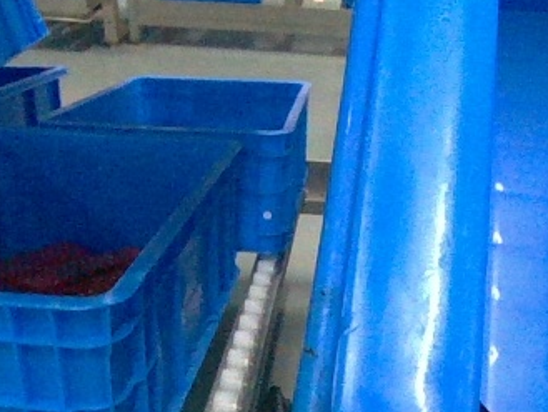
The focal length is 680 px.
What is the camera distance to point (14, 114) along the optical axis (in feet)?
3.45

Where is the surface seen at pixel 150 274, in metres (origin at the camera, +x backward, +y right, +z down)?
(-0.447, -0.080, 0.046)

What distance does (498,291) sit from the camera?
23.5cm

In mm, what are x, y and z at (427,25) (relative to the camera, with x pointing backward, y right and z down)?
(-94, 21, -25)

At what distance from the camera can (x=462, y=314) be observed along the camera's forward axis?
7.4 centimetres

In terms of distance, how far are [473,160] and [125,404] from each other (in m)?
0.41

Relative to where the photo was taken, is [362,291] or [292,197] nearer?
[362,291]

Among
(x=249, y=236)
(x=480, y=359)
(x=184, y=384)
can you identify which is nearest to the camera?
(x=480, y=359)

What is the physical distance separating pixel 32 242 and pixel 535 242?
28.76 inches

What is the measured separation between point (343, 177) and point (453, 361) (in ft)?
0.10

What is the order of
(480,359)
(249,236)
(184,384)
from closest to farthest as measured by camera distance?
(480,359)
(184,384)
(249,236)

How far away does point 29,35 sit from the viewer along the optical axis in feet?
3.65

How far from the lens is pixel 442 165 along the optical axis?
84 mm

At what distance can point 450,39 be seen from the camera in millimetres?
92

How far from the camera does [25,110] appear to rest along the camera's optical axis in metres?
1.08

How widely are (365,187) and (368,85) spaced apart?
0.02 m

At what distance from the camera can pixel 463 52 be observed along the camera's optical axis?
91mm

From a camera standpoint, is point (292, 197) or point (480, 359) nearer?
point (480, 359)

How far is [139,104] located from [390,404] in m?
1.16

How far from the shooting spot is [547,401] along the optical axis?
214 mm

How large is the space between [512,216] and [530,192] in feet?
0.04

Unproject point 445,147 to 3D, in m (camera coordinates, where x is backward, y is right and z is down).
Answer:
(-0.085, 0.022, -0.007)

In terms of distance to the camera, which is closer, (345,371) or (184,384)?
(345,371)
